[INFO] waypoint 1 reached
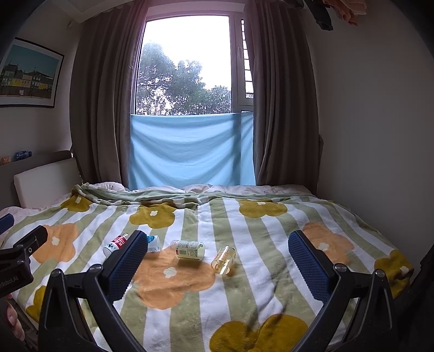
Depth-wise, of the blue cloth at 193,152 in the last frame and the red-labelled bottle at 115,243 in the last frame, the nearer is the red-labelled bottle.
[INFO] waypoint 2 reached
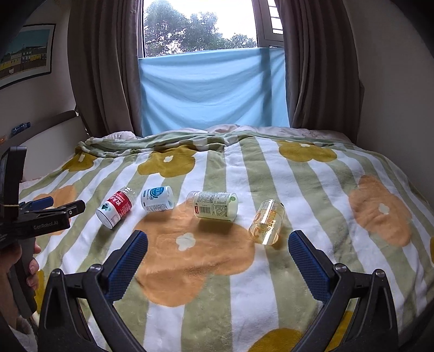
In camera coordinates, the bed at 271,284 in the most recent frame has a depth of 228mm.
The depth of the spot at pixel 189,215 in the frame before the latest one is 796mm.
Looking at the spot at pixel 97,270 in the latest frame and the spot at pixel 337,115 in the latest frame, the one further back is the spot at pixel 337,115 in the latest frame.
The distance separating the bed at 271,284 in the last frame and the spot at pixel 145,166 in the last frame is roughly 597mm.
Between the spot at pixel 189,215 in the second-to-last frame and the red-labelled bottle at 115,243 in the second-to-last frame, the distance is 388mm.
